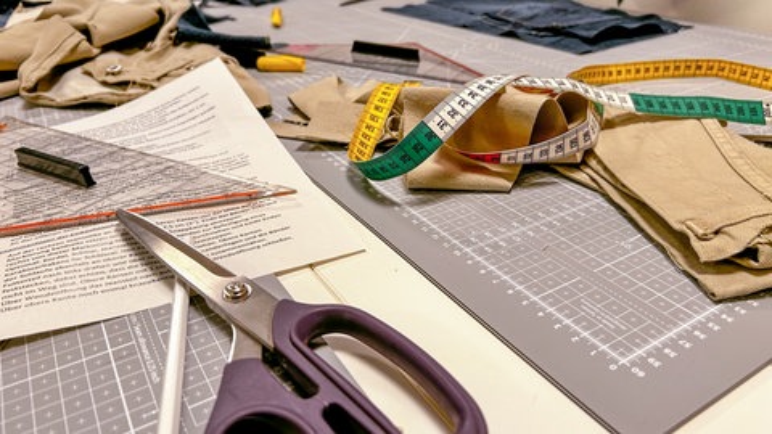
### Give me the depth of the metal blade at x=208, y=278. A rough figure will do.
Around 454 mm.

